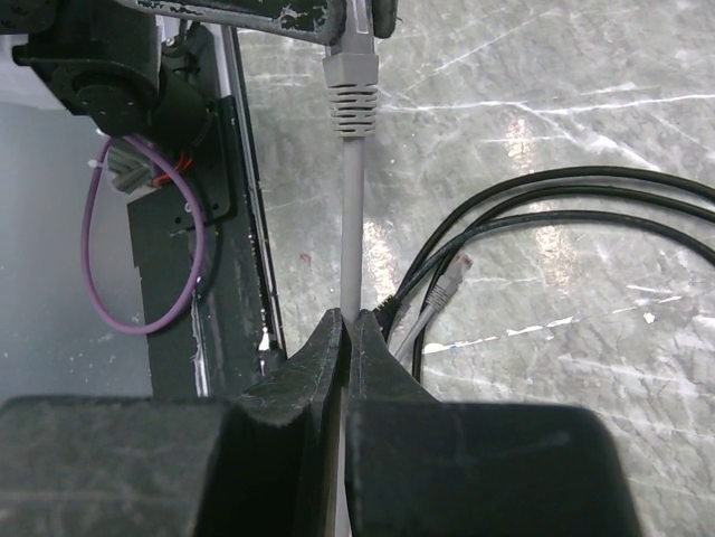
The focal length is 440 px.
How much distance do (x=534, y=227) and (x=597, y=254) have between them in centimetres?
4.4

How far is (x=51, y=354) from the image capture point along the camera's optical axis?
1.390 feet

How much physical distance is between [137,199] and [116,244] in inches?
1.88

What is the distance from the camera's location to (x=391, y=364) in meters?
0.095

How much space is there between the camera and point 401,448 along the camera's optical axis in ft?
0.104

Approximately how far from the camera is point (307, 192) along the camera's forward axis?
0.368 meters

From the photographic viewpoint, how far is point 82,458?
0.103 feet

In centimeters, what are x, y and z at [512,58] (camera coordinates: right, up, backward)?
(11.1, 15.7, -33.1)

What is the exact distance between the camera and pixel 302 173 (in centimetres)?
37.3

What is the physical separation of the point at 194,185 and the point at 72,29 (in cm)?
15.1

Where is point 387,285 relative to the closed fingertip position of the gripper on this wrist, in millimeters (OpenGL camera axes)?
(21, 4, -184)

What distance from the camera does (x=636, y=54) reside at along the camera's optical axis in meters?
0.304

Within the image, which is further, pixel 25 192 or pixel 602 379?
pixel 25 192

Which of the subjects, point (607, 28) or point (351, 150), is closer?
point (351, 150)

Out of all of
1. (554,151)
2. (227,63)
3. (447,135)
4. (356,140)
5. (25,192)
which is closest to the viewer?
(356,140)

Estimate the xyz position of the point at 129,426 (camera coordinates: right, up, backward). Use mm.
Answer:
(-18, -12, -33)

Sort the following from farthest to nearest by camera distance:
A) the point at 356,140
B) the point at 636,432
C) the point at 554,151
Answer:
the point at 554,151, the point at 636,432, the point at 356,140

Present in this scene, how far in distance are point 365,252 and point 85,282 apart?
0.281 m

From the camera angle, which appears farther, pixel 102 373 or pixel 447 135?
pixel 102 373

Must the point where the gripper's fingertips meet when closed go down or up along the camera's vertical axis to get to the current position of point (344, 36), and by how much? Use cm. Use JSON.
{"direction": "up", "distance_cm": 7.9}

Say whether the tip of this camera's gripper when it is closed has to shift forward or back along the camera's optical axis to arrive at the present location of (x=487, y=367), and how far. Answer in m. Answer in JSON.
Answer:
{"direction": "forward", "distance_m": 0.152}

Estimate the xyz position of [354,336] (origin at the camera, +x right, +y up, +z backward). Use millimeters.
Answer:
(-3, -18, -116)

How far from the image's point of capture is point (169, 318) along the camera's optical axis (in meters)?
0.376

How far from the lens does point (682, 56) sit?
29.4 cm

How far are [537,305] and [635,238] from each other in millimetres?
76

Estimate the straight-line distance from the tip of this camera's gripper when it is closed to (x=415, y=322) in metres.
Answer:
0.179

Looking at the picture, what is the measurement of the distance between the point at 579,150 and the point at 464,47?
123 mm
